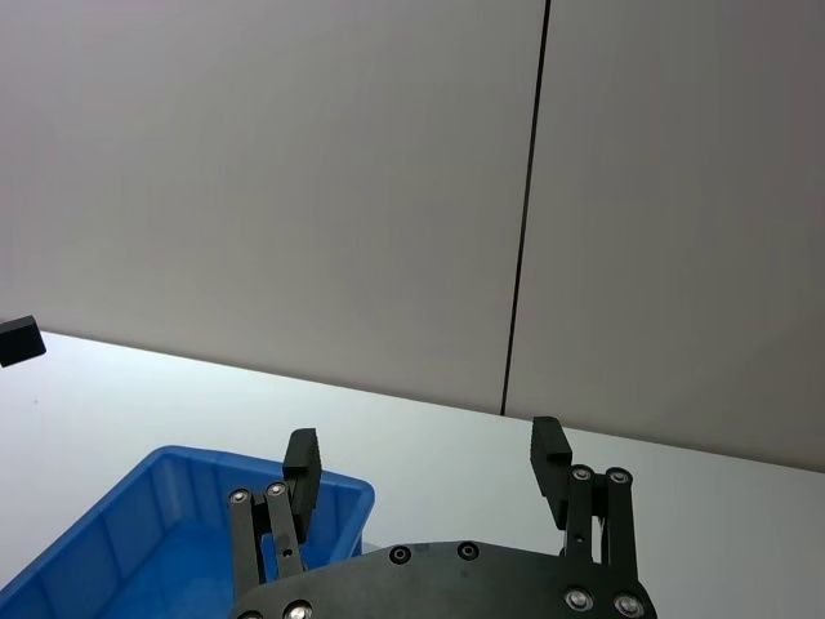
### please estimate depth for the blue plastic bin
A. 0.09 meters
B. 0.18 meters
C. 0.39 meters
C.

